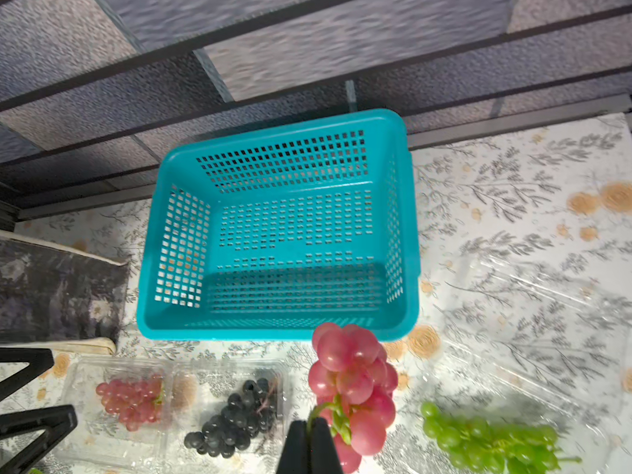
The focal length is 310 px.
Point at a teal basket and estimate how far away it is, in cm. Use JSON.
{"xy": [283, 236], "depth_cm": 48.7}
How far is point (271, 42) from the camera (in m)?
0.37
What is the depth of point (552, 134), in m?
0.42
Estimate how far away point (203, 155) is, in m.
0.45
